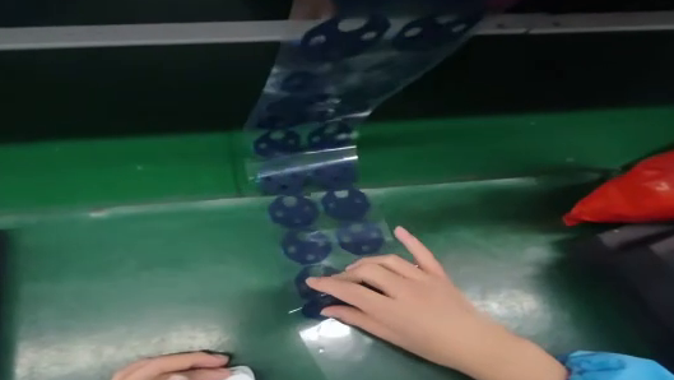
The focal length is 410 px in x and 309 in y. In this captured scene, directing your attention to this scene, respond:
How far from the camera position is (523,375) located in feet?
1.01

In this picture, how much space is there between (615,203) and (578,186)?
0.09m

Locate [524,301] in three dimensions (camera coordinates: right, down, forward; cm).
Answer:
(18.0, 14.6, 41.9)

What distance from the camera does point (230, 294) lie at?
1.146 feet

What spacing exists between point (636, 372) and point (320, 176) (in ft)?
1.07

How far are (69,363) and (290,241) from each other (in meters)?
0.24

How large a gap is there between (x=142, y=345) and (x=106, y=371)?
1.51 inches

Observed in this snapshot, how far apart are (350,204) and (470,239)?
13.5cm

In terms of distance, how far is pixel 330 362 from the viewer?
0.34 meters

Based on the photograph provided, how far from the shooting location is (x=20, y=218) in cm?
35.0

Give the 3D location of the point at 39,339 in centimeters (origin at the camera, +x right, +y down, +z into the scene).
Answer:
(-25.3, 16.6, 29.4)

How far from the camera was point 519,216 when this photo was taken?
0.48 m

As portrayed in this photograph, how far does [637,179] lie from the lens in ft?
1.23

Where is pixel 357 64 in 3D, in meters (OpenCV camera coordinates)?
(0.010, -0.103, 0.271)

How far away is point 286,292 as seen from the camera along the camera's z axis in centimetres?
36.0

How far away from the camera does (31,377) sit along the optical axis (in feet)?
0.92

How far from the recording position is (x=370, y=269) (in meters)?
0.34
